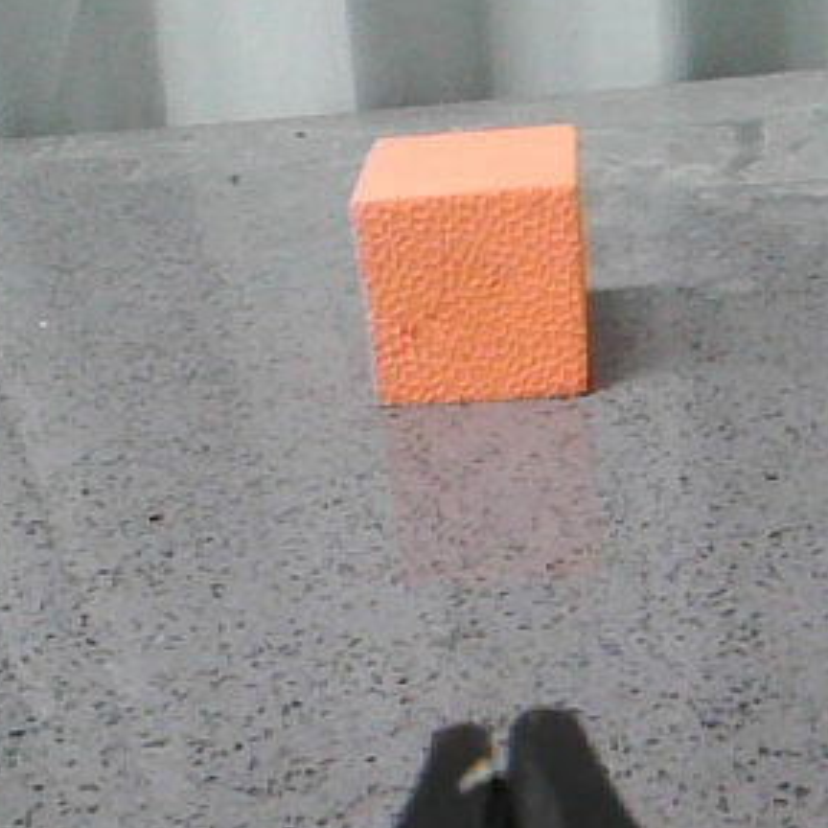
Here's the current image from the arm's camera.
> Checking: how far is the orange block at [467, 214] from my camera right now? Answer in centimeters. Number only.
37
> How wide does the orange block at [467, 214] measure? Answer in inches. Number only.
2
